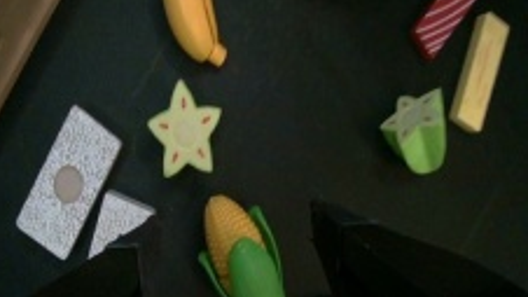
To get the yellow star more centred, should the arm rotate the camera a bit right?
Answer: no
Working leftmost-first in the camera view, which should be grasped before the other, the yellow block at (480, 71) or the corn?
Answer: the corn
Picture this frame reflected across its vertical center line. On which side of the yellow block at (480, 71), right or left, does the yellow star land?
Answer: right
